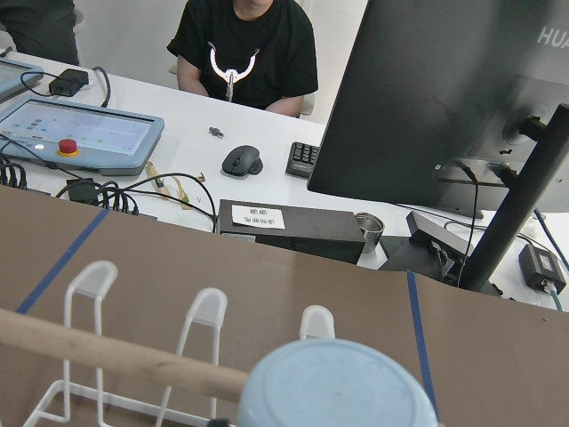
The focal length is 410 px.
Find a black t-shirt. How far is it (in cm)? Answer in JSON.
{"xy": [283, 71], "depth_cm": 148.0}
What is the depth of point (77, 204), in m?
0.517
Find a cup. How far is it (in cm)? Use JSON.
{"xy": [370, 224], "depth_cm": 73.6}
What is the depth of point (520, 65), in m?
0.500
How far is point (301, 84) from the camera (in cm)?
150.5
